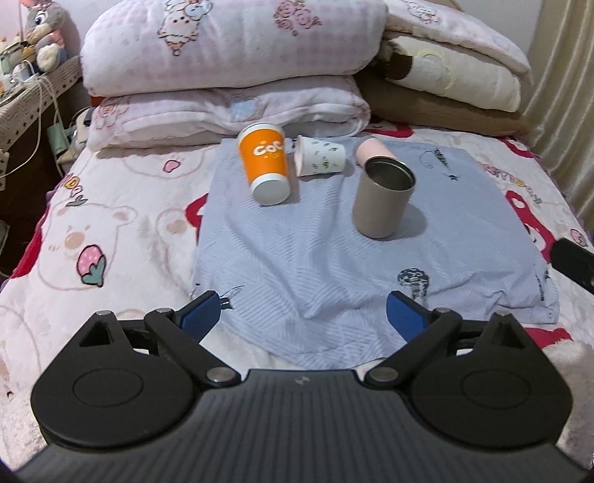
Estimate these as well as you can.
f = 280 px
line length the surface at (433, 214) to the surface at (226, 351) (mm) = 397
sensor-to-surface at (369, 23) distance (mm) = 409
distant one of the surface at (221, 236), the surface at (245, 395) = surface at (221, 236)
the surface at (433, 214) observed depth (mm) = 452
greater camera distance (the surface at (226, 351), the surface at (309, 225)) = surface at (309, 225)
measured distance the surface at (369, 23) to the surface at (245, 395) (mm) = 578
